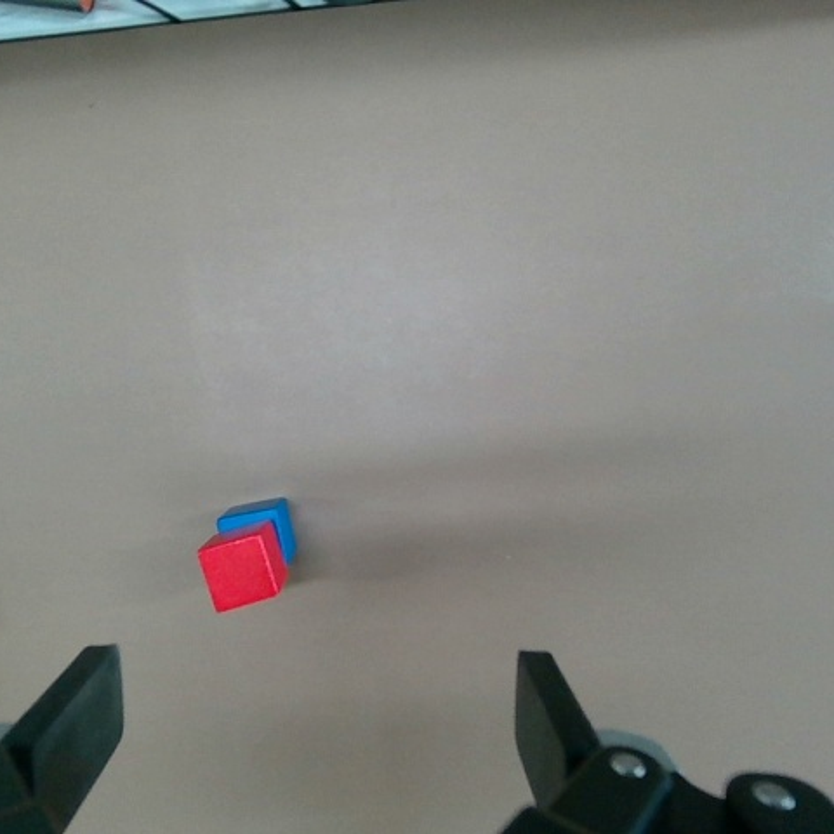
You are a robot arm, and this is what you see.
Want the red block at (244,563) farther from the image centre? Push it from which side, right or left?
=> right
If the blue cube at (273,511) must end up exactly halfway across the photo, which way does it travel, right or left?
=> right
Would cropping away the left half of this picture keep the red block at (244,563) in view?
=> no
